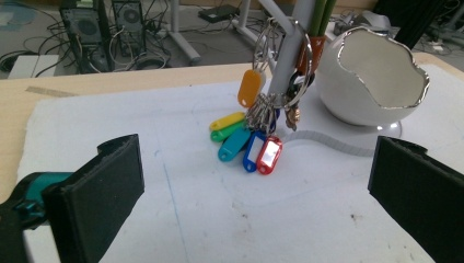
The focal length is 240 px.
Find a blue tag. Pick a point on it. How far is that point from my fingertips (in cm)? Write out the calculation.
Where the fingertips would meet: at (252, 147), depth ≈ 11.4 cm
Blue tag: at (234, 143), depth ≈ 27.3 cm
Ahead = object depth - fingertip depth = 27.3 - 11.4 = 15.9 cm
Right of the fingertips ≈ -0.7 cm
Down from the fingertips ≈ 0.6 cm
Distance = sqrt(ahead^2 + right^2 + down^2) = sqrt(15.9^2 + (-0.7)^2 + 0.6^2) = 15.9 cm
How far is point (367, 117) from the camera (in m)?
0.29
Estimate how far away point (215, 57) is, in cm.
171.8
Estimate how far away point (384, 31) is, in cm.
197.6
